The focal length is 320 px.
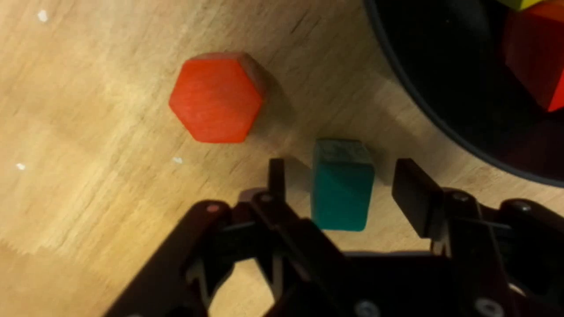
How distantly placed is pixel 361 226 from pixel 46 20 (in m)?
0.17

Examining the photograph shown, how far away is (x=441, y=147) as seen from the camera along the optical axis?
16.5 cm

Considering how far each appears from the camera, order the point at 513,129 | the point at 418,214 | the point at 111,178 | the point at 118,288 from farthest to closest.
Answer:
1. the point at 118,288
2. the point at 111,178
3. the point at 418,214
4. the point at 513,129

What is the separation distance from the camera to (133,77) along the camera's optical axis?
6.24 inches

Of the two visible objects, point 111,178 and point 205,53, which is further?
point 111,178

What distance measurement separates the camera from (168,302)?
0.07 meters

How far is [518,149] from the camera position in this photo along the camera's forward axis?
4.18 inches

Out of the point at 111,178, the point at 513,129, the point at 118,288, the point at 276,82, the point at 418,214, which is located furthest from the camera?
the point at 118,288

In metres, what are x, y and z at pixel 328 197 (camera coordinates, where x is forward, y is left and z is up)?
(0.144, -0.020, -0.016)

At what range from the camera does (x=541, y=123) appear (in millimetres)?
119

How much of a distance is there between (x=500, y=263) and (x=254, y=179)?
11.9cm

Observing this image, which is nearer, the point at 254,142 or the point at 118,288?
the point at 254,142

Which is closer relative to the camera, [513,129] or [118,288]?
[513,129]

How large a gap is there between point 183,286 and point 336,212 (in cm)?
8.3

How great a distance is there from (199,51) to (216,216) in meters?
0.08

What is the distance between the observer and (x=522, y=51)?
120 mm

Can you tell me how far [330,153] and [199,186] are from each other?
7.7cm

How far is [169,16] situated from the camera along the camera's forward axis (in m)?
0.15

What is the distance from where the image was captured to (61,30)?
0.498ft

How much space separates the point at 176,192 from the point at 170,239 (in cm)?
8.6

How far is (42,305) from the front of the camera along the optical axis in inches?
8.48

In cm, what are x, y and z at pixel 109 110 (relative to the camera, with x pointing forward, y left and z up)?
(16.5, 8.8, 2.6)

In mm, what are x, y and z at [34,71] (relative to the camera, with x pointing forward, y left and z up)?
(159, 123, 44)
